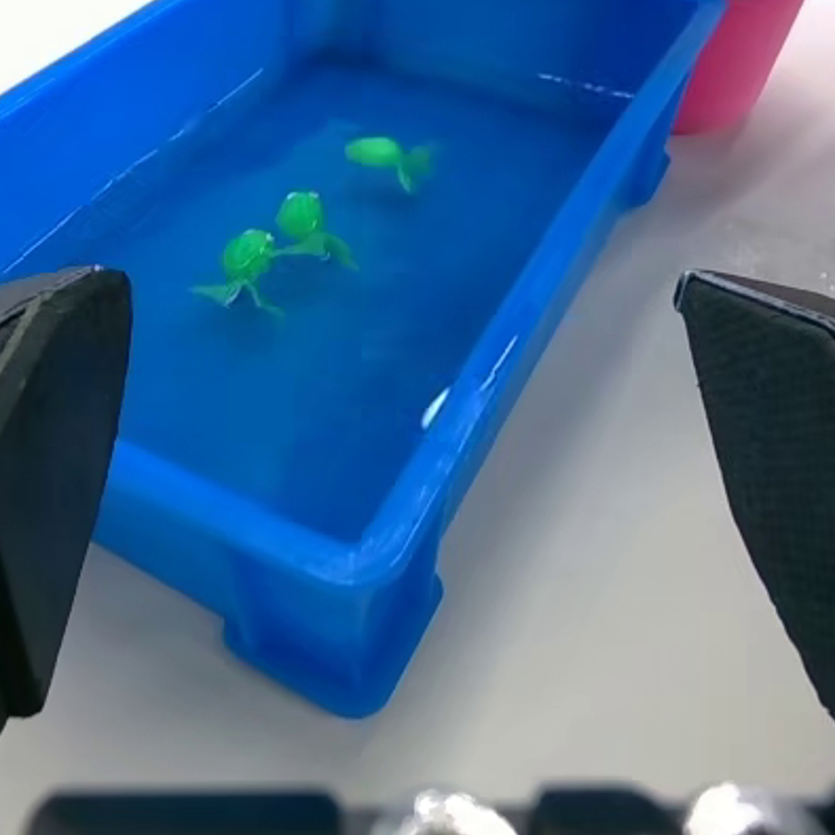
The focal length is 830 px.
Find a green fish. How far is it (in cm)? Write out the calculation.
Position in the image: (377, 151)
Endpoints: (344, 152), (429, 171)
Apparent span = √((429 − 344)² + (171 − 152)²) = 87 px
Actual span ≈ 3.5 cm
Distance = focal length × actual span ÷ apparent span = 830 × 3.5 ÷ 87 = 33.4 cm
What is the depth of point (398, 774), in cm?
18.9
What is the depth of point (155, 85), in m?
0.31
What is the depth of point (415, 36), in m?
0.37
